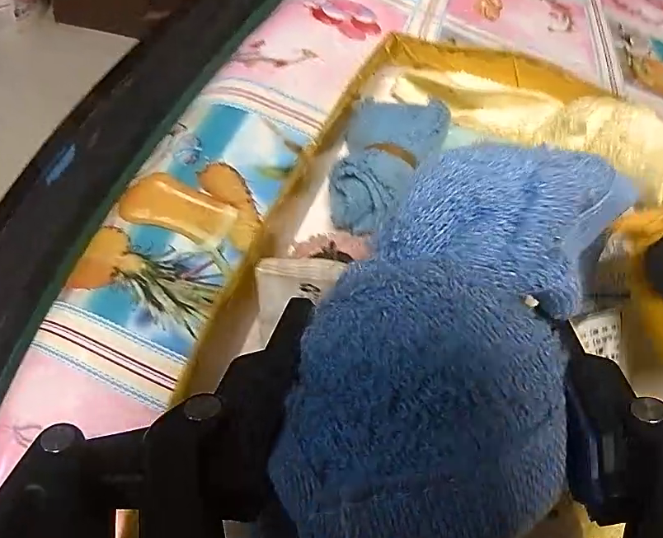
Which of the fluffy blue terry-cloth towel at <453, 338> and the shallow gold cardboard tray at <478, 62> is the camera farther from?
The shallow gold cardboard tray is farther.
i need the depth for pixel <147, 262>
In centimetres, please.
The camera is 19.3 cm from pixel <147, 262>.
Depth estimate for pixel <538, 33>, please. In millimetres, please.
Somewhere near 341 mm.
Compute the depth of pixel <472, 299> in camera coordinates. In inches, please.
Looks like 3.4 in.
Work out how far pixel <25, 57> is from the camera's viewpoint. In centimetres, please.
Pixel <25, 57> sits about 132.5 cm away.
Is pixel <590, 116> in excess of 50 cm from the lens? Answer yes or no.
No.
